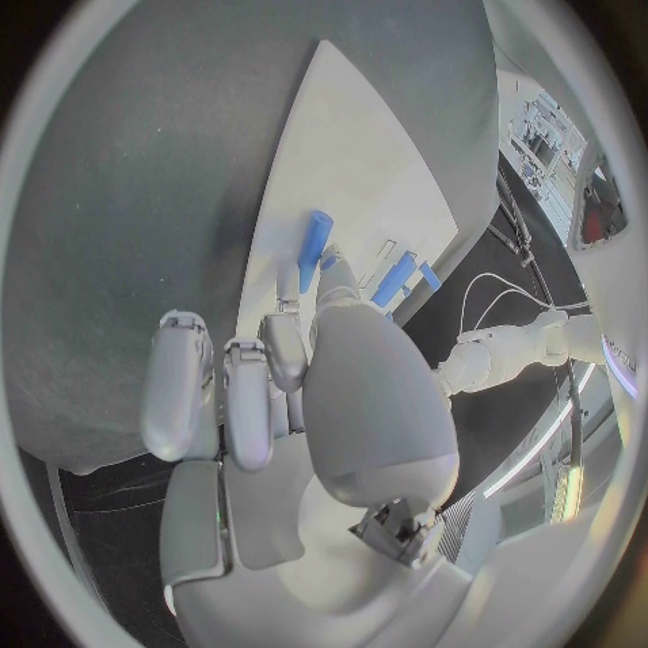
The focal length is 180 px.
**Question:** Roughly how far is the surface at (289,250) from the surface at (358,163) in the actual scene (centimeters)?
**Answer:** 6.4

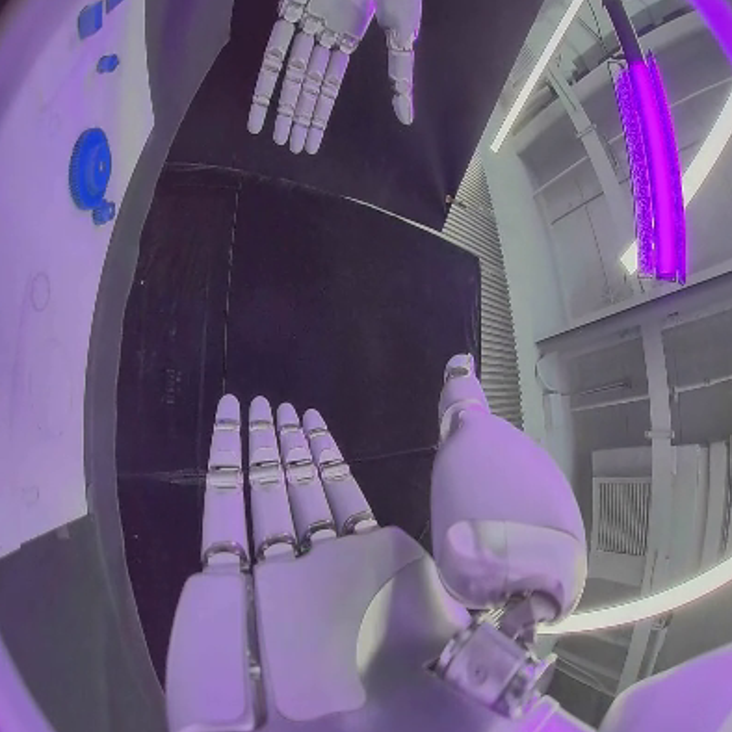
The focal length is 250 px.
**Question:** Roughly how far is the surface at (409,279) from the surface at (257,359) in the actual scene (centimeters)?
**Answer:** 64.7

